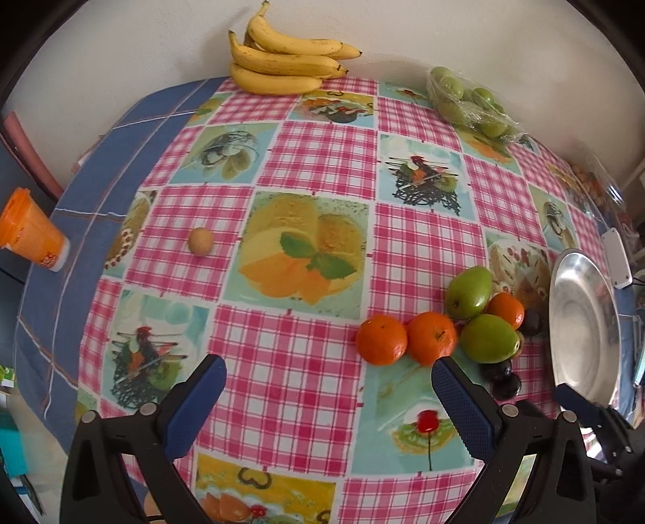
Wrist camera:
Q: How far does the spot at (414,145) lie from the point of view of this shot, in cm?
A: The distance from the camera to the spot at (414,145) is 27.2 centimeters.
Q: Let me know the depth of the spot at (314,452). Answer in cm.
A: The depth of the spot at (314,452) is 15.7 centimeters.
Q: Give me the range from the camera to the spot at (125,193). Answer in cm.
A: The depth at the spot at (125,193) is 23.8 centimeters.
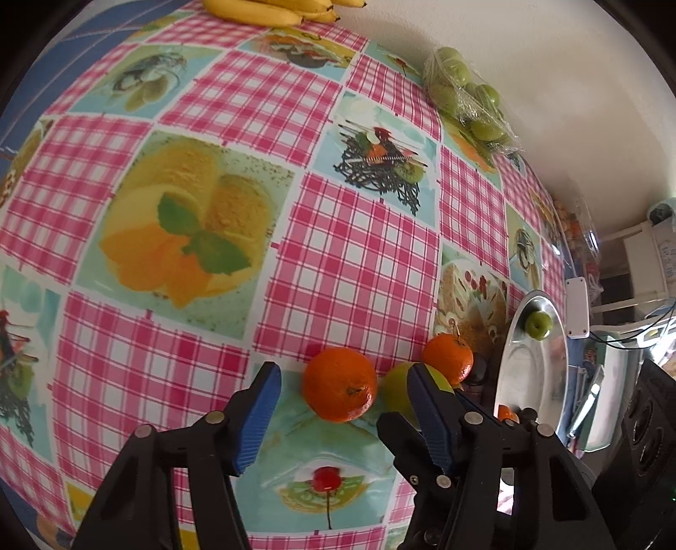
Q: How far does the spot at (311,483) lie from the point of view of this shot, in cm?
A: The distance from the camera to the spot at (311,483) is 13.4 centimeters.
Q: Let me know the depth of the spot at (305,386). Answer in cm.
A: The depth of the spot at (305,386) is 12.6 centimeters.
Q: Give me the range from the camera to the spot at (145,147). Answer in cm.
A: The depth at the spot at (145,147) is 11.5 centimeters.
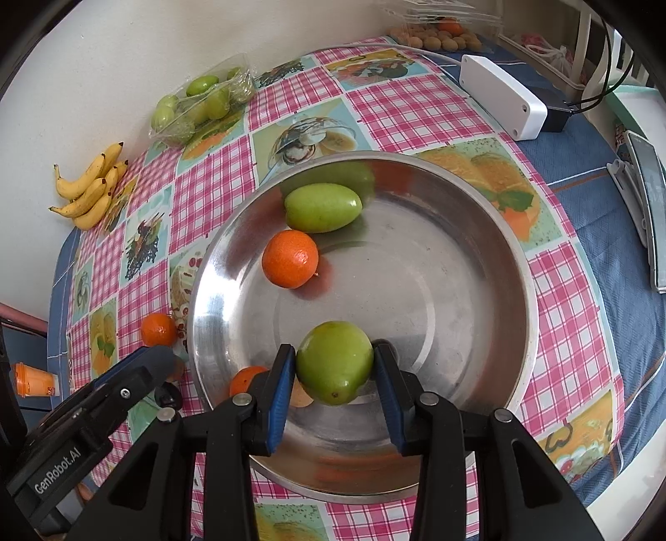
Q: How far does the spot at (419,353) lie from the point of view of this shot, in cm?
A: The distance from the camera to the spot at (419,353) is 15.6 centimeters.
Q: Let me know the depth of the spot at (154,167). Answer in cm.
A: The depth of the spot at (154,167) is 33.3 centimeters.
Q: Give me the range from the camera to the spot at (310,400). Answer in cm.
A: The depth at the spot at (310,400) is 15.2 centimeters.
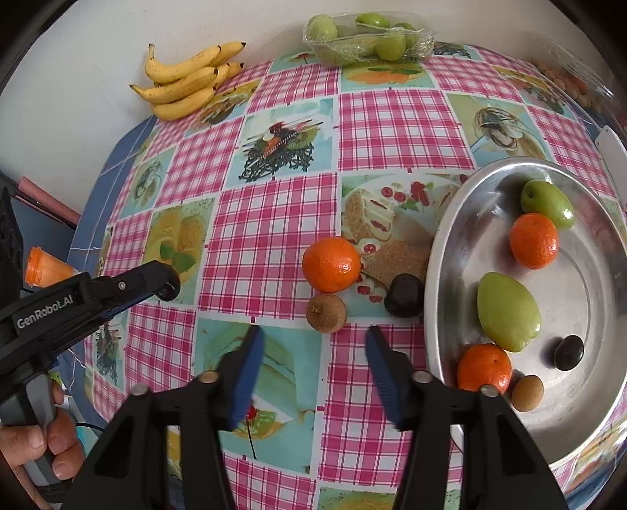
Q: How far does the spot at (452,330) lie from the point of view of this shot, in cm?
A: The distance from the camera to the spot at (452,330) is 13.2 centimeters.
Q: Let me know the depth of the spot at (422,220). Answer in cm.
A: The depth of the spot at (422,220) is 16.5 centimeters.
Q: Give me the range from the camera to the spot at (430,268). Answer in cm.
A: The depth at the spot at (430,268) is 12.3 centimeters.
